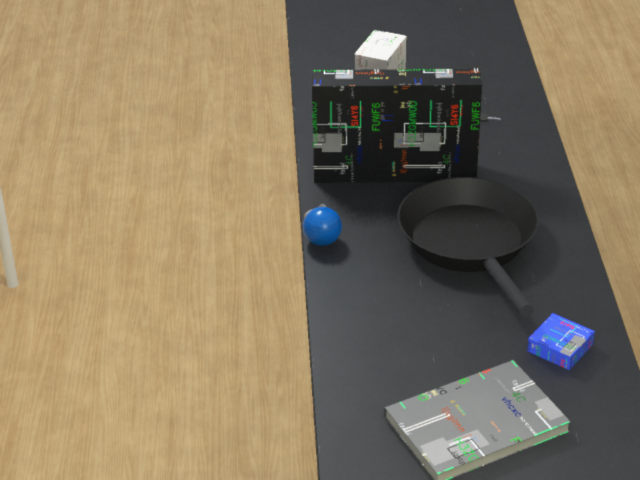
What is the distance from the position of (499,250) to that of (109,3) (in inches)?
109.98

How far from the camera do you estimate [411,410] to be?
2.124 meters

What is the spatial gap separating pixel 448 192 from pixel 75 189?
1735mm

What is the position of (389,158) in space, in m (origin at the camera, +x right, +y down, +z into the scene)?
(0.125, -0.147, 2.600)

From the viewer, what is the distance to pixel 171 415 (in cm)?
330.5

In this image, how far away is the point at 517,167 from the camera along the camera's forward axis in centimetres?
266.3

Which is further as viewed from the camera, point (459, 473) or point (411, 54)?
point (411, 54)

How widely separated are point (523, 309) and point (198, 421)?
1.249 meters

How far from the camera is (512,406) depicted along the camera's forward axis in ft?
6.979

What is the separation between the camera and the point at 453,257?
2.376 meters

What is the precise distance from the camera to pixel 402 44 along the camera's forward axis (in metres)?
2.715

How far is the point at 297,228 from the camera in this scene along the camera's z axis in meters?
3.872

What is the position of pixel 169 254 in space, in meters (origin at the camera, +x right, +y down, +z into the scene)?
(-0.395, 0.038, 3.790)

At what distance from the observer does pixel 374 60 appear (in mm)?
2665

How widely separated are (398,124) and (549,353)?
21.51 inches

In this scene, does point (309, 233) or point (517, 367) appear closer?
point (517, 367)

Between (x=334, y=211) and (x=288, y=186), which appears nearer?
(x=334, y=211)

